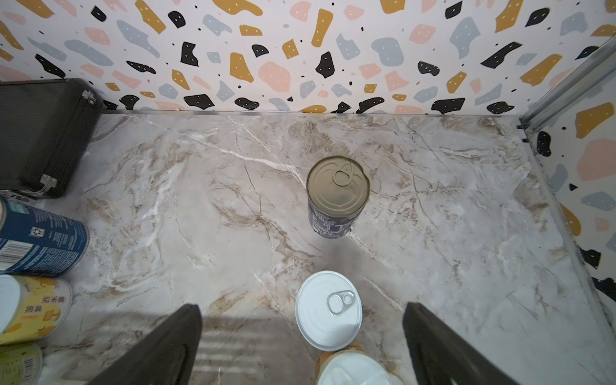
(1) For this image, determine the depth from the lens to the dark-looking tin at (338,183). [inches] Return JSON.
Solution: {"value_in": 9.9}
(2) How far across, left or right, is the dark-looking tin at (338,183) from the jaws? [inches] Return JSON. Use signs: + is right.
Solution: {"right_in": 1.5}
